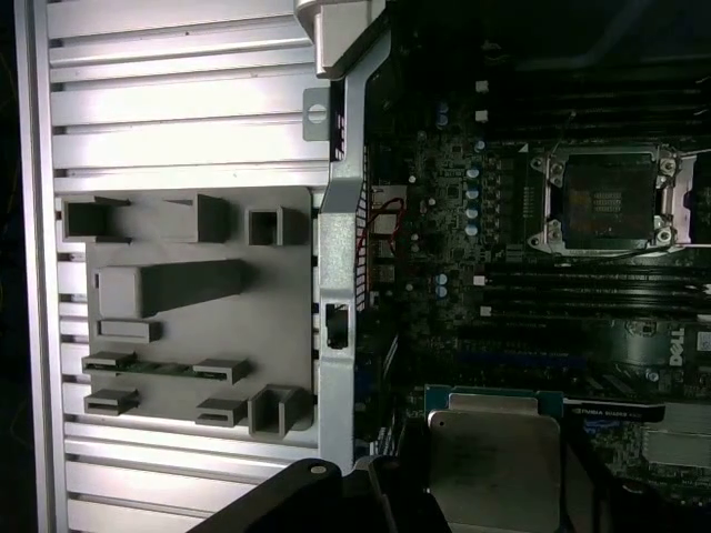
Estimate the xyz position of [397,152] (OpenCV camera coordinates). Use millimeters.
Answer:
(32, -90, 323)

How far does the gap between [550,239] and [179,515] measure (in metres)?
0.39

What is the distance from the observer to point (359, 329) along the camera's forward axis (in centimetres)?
19.6

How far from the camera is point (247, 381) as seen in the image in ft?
1.21

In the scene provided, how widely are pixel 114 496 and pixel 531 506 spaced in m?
0.43

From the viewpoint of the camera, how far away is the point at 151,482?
1.311ft

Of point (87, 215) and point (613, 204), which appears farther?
point (87, 215)

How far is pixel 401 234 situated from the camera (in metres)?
0.32

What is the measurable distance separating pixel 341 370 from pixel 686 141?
0.27 metres

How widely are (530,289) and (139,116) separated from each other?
0.35m

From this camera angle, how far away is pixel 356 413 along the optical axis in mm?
191

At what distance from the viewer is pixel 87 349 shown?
410 millimetres

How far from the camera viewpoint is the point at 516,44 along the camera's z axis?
0.885ft

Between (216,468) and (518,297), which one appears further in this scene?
(216,468)

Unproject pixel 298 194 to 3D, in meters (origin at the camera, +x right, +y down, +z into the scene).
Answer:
(-0.044, -0.064, 0.351)

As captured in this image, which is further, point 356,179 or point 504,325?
point 504,325

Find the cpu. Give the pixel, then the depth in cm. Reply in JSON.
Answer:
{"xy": [493, 465], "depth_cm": 12.2}

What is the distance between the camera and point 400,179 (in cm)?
32.2
